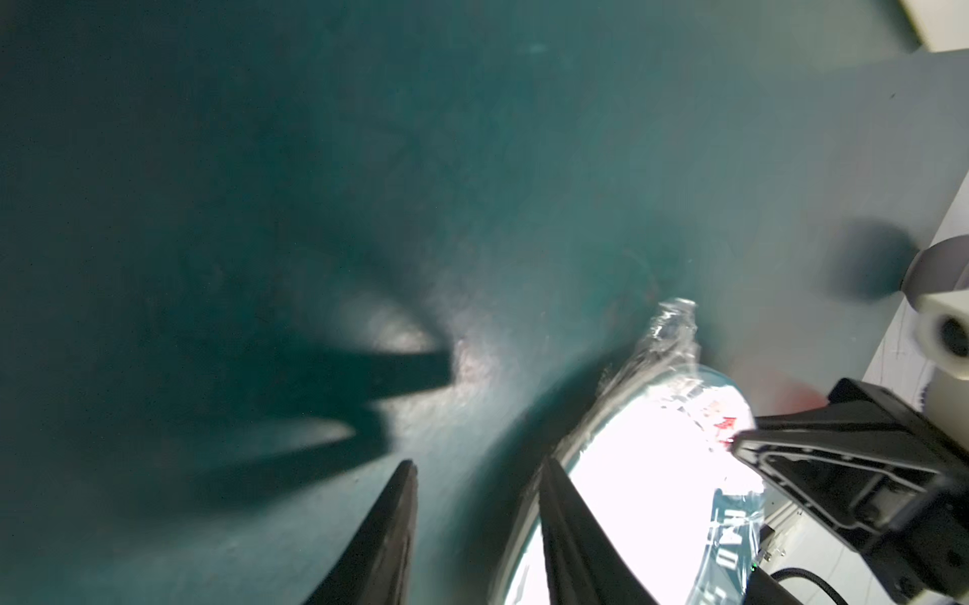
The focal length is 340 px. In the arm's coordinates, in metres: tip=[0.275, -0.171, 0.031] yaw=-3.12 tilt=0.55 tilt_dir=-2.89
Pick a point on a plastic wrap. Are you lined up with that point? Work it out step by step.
Plastic wrap: at (674, 500)
Spot straight below the gripper: (450, 441)
Error right in the picture ≈ 0.137 m
Error up in the picture ≈ -0.095 m
Picture right, in the arm's axes = (cos(yaw), sin(yaw)) = (cos(-3.12), sin(-3.12)) = (-1.000, -0.022)
Picture up, in the arm's axes = (-sin(yaw), cos(yaw)) = (0.022, -1.000)
Move = error right × picture right + error up × picture up = 0.137 × (-1.000, -0.022) + (-0.095) × (0.022, -1.000) = (-0.139, 0.092) m
New position = tip + move = (0.275, -0.171) + (-0.139, 0.092) = (0.136, -0.079) m
Length of the move = √((-0.139)² + 0.092²) = 0.167 m
Lined up (within 0.02 m)? 0.167 ≥ 0.02, so no
